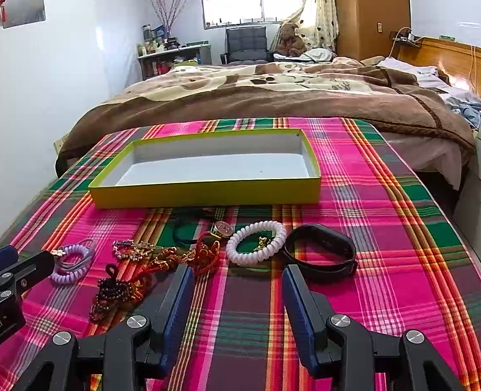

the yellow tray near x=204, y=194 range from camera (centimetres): 28
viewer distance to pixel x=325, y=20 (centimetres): 228
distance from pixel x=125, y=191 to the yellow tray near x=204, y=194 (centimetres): 10
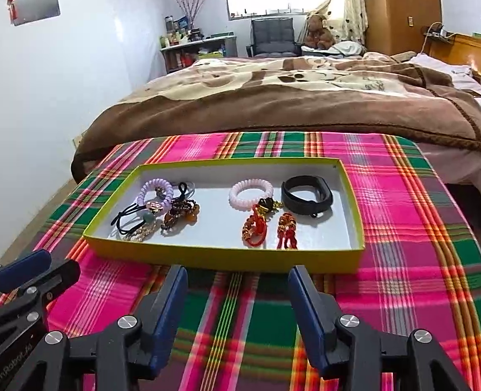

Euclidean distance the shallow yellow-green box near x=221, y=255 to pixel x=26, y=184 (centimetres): 149
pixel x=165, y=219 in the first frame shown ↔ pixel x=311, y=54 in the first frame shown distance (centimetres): 272
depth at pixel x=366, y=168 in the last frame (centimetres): 34
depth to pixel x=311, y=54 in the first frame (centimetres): 237
